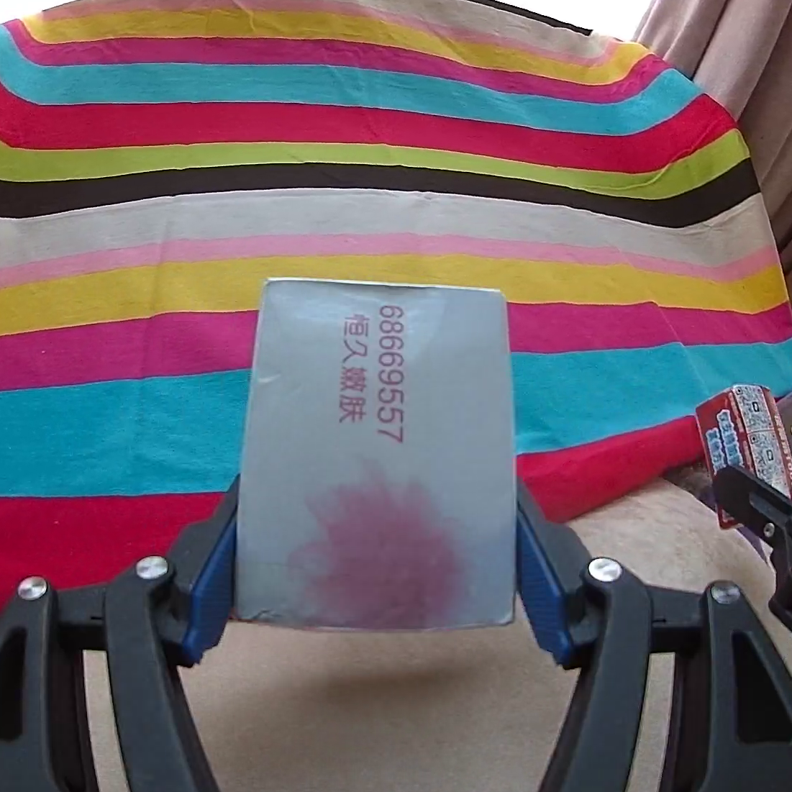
[request] Say the depth of the beige sofa cushion. (Unit: mm)
[reply] 129 mm
[request] what is distance of the white box at (x=379, y=500) to the camera
(Unit: mm)
[reply] 96 mm
[request] Ignore everything else; how wide is the white box at (x=379, y=500)? (Unit: mm)
[reply] 64 mm
